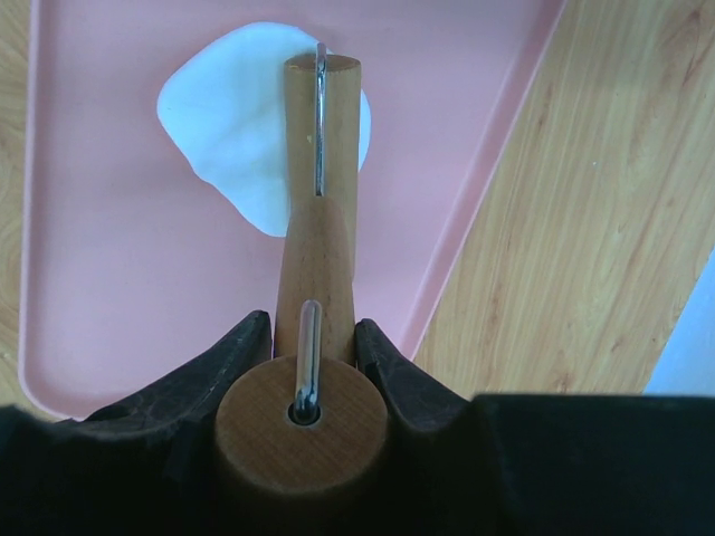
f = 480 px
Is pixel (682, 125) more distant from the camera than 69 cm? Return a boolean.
False

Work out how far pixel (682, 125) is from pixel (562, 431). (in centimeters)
40.0

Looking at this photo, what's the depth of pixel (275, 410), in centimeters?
8.6

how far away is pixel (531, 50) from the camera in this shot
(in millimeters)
257

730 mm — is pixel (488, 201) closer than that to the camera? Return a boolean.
True

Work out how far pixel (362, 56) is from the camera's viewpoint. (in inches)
8.5

